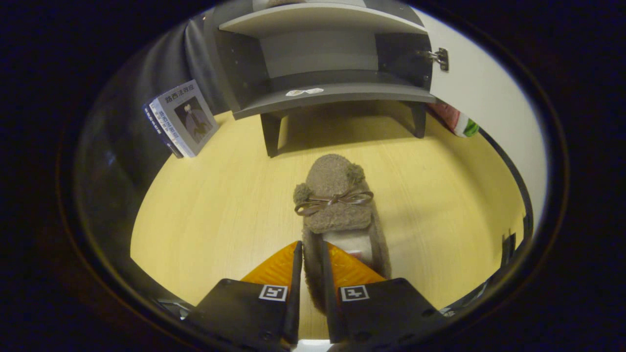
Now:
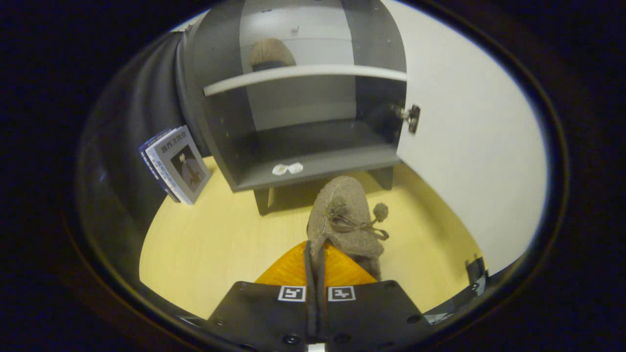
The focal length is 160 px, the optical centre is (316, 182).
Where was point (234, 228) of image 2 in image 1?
[235, 174]
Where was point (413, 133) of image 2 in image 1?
[445, 71]
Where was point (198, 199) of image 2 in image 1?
[201, 150]
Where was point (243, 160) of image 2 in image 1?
[252, 92]
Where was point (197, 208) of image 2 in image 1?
[200, 159]
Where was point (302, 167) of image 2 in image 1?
[322, 90]
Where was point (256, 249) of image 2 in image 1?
[259, 195]
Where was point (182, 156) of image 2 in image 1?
[187, 107]
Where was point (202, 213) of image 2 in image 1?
[204, 163]
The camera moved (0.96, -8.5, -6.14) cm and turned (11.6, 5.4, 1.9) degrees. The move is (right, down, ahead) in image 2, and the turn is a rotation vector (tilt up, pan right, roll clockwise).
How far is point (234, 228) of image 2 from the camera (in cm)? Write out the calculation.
Match in image 1: (235, 174)
Lens distortion: too large to triangulate
Depth ≈ 34.5 cm
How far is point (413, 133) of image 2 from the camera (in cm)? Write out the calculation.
Match in image 1: (445, 71)
Lens distortion: too large to triangulate
Depth ≈ 23.9 cm
